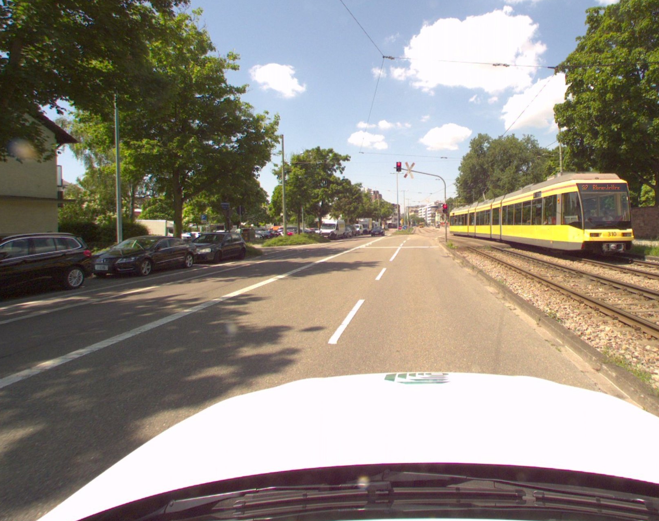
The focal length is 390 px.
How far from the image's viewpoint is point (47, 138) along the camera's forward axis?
1526cm

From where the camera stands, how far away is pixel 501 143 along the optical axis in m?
63.0

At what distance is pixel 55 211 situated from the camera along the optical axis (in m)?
24.3

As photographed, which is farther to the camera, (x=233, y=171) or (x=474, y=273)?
(x=233, y=171)

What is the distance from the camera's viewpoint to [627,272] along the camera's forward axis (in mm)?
10256

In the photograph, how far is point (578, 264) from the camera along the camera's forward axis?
500 inches

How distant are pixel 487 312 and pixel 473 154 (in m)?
70.3

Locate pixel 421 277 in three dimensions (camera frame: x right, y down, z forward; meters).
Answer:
(2.73, 0.50, 11.31)

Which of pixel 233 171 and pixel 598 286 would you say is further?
pixel 233 171

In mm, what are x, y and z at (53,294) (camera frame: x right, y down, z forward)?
(-7202, 809, 12578)

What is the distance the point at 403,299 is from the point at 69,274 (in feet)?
32.8

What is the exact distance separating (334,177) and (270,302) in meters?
43.4

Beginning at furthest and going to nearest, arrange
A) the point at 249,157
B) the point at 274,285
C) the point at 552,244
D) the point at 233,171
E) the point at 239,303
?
1. the point at 233,171
2. the point at 249,157
3. the point at 552,244
4. the point at 274,285
5. the point at 239,303

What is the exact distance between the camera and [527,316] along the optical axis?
613cm

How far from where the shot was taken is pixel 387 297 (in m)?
8.40

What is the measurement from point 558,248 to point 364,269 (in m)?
7.99

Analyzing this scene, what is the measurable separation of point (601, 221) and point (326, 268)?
1152 cm

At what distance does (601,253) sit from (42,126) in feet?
65.0

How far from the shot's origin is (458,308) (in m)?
6.95

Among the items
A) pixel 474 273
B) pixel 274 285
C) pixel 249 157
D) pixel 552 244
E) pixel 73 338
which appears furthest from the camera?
pixel 249 157

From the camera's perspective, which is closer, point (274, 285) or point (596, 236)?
point (274, 285)

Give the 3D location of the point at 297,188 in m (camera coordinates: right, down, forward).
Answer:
(-3.16, -7.74, 43.43)

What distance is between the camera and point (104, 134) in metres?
20.4
